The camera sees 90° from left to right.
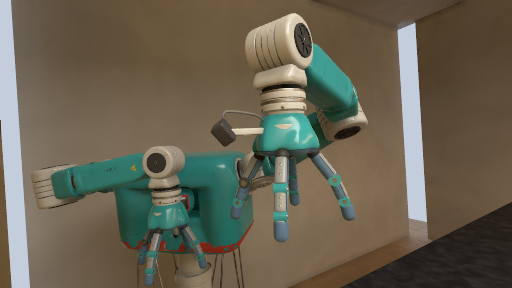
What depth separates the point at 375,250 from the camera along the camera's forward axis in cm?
266.8

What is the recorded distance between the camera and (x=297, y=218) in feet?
7.102

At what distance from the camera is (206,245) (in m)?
0.770

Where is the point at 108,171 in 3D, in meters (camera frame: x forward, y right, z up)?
(0.532, -0.307, -0.057)

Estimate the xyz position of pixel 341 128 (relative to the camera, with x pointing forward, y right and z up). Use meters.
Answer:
(0.525, 0.175, 0.032)

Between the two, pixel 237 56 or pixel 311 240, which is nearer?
pixel 237 56

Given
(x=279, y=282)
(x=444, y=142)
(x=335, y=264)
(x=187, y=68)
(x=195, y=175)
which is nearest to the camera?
(x=195, y=175)

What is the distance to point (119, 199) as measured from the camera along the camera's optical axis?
81.9cm

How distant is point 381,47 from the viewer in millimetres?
2844

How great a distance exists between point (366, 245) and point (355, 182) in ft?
2.198

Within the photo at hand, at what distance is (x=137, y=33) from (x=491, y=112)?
3.013m

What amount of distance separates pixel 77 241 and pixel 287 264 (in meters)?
1.489

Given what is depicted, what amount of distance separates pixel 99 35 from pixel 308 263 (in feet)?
7.414

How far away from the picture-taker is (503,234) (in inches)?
43.16

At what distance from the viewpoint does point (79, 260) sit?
1.383 metres

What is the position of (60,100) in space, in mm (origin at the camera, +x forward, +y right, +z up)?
(1360, -1039, 231)

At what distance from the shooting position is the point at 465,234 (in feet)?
3.678

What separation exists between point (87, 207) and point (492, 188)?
326.4 centimetres

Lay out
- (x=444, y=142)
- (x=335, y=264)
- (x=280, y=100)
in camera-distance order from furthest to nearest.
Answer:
(x=444, y=142)
(x=335, y=264)
(x=280, y=100)

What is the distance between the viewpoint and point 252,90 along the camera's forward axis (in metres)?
1.972

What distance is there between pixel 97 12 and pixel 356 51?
2264 mm

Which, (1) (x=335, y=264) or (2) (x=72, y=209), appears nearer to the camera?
(2) (x=72, y=209)

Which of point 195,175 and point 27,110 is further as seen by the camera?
point 27,110
